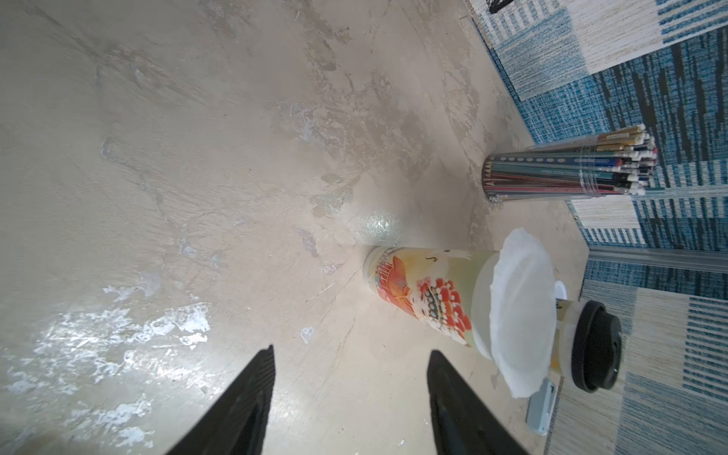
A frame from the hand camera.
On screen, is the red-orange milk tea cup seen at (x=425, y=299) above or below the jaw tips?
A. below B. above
B. above
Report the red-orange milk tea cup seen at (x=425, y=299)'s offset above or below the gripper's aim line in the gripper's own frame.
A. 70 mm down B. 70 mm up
A. 70 mm down
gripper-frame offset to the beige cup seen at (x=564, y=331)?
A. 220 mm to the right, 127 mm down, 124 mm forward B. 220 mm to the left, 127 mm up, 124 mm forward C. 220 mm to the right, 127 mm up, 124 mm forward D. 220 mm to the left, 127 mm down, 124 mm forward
A. 220 mm to the right, 127 mm down, 124 mm forward
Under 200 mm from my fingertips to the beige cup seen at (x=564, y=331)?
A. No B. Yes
A. No
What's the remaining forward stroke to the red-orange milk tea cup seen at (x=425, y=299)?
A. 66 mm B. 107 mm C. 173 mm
B. 107 mm
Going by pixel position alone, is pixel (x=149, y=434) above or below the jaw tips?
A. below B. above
A. below
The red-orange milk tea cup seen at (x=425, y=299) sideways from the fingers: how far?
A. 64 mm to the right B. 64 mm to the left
A. 64 mm to the right
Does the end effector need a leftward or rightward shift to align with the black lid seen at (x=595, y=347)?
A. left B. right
B. right
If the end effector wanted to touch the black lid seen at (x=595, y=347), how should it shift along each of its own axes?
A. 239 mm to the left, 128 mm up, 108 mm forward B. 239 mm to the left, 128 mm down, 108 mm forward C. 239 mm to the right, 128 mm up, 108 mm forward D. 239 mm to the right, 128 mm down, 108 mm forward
D. 239 mm to the right, 128 mm down, 108 mm forward
